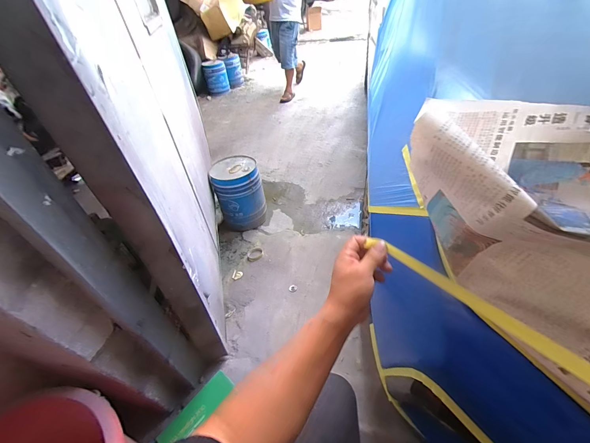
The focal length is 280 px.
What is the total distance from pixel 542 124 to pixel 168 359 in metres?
0.84

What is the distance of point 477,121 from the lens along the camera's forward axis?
13.67 inches

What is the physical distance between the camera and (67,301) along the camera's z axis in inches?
19.42

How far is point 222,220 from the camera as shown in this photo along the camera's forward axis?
176.9 cm

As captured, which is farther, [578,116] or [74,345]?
[74,345]

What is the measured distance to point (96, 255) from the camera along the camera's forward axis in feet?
1.68

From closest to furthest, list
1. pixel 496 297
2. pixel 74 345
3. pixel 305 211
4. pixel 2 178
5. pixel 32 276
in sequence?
pixel 496 297, pixel 2 178, pixel 32 276, pixel 74 345, pixel 305 211

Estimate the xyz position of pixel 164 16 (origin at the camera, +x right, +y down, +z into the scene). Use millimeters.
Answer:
(-605, -950, 1314)

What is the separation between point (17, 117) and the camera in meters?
1.44

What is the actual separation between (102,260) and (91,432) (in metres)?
0.42

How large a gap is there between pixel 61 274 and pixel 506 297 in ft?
2.11

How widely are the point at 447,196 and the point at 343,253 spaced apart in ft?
0.51

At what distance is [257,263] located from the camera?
1.46 m

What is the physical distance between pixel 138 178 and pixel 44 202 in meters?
0.13

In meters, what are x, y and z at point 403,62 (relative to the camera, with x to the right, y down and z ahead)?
(0.227, -0.333, 0.592)

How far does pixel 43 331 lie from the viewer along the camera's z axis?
469 millimetres

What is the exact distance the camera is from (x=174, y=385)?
848 millimetres

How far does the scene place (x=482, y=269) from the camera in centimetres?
33.9

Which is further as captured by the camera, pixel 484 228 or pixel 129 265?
pixel 129 265

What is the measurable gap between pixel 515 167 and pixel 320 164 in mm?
1942

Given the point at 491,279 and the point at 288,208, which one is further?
the point at 288,208

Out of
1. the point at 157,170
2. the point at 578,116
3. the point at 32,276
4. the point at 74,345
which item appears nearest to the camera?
the point at 578,116

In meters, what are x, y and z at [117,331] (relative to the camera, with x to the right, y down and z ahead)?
(-0.392, 0.244, 0.626)
